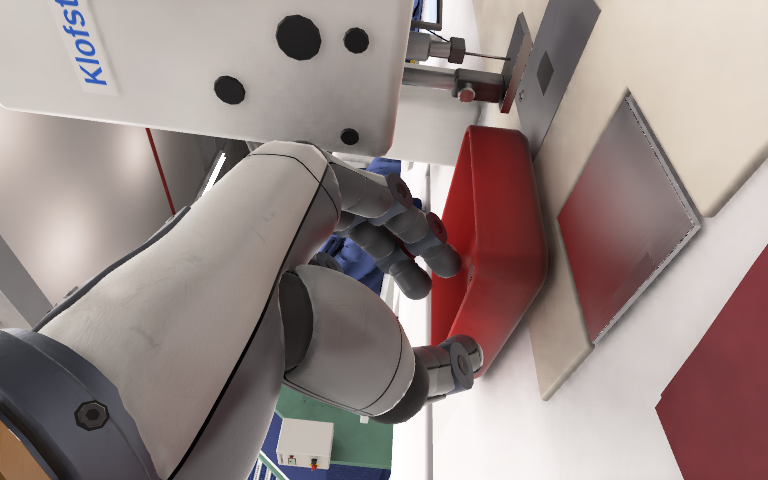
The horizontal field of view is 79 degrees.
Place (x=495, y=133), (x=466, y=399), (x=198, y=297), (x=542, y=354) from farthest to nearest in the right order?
(x=466, y=399) → (x=495, y=133) → (x=542, y=354) → (x=198, y=297)

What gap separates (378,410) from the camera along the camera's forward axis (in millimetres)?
120

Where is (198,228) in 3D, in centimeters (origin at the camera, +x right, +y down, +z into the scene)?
(-3.9, -0.2, 9.7)

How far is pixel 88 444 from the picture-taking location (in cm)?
5.8

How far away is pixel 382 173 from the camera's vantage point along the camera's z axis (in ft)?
4.737

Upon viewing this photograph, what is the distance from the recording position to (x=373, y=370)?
0.357ft

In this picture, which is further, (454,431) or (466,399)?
(454,431)

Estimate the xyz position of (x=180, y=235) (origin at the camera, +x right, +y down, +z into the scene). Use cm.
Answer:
(-4.2, -0.1, 9.5)

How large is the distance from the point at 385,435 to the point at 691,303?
2.863m

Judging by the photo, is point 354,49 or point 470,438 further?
point 470,438

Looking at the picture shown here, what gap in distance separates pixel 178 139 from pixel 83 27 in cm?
627.3

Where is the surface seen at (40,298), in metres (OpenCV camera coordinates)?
(-2.412, 0.411, 3.259)

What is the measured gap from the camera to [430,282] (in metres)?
0.206

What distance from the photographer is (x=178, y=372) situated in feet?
0.237

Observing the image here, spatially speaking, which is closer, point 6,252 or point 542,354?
point 542,354

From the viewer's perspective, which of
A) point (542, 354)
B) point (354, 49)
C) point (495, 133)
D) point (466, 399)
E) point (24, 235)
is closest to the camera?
point (354, 49)

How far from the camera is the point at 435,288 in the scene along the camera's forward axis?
0.994 ft

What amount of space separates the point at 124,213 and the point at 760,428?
17.704 ft

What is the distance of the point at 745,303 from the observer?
0.085 meters

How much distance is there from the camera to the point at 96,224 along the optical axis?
4.267 m

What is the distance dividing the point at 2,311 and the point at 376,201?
3.983 meters

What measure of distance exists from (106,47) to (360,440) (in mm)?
2817
